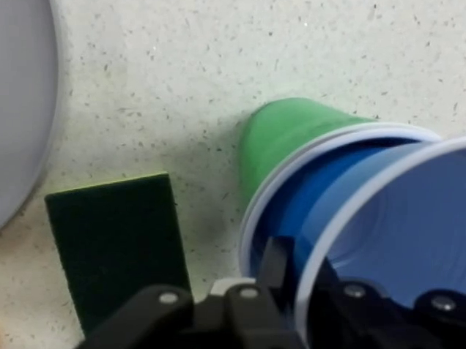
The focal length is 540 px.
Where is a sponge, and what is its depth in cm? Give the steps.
Position in the image: (114, 219)
Endpoints: (62, 265), (180, 239)
Apparent size = √((180 - 62)² + (265 - 239)²) = 121 px
Real size ≈ 7.0 cm
Depth = focal length · real size / apparent size = 540 · 7.0 / 121 = 31.2 cm
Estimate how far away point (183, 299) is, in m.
0.124
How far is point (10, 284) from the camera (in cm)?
33.5
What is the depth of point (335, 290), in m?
0.130
